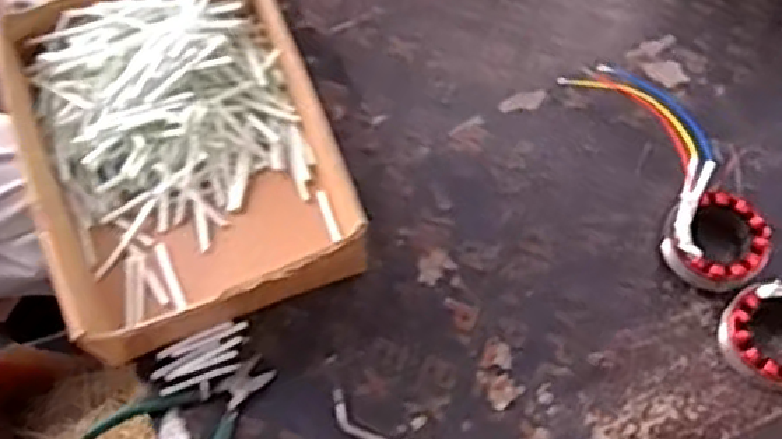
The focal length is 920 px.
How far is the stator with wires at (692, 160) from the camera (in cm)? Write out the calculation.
Edges: (602, 65), (737, 290)
Physical size ≈ 24.3 cm
Size in pixels = √((737 − 602)² + (290 − 65)²) = 262 px
Depth = focal length × physical size / size in pixels = 920 × 24.3 / 262 = 85.3 cm
